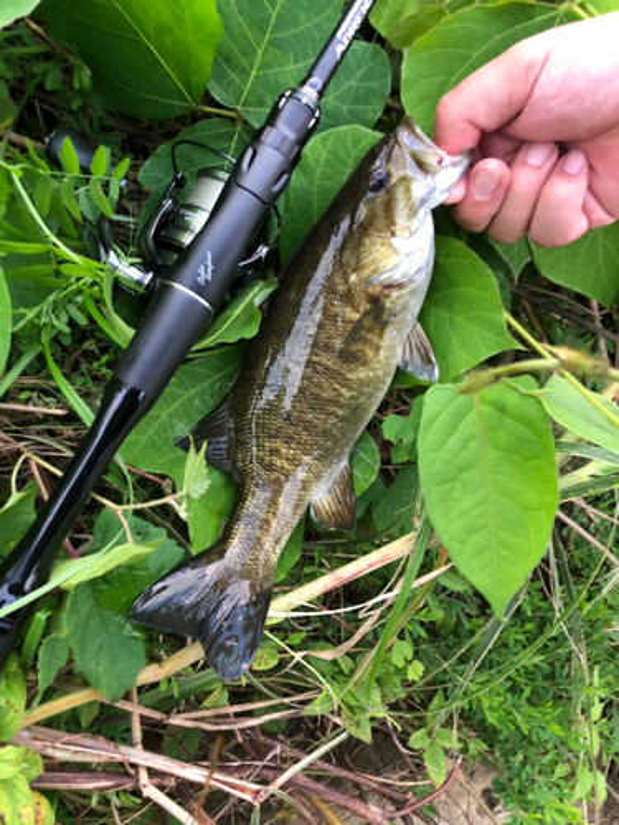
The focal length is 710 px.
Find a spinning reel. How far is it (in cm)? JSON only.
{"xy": [170, 220], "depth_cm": 35.0}
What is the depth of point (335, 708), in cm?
39.7
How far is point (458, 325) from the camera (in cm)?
36.0
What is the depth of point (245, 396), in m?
0.374
